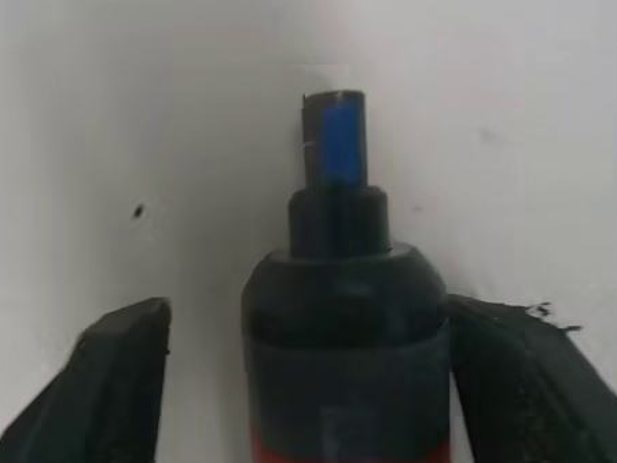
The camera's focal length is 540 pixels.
How far off is the electric screwdriver at [346, 386] from whoever took this picture?
A) 0.13 m
B) 0.08 m
B) 0.08 m

Could you estimate how far point [206, 326] is from the camera?
A) 0.02 m
B) 0.05 m
C) 0.21 m
D) 0.10 m
D) 0.10 m

Along the viewing direction, how far away is point [4, 443]?
A) 0.03 m
B) 0.06 m
B) 0.06 m

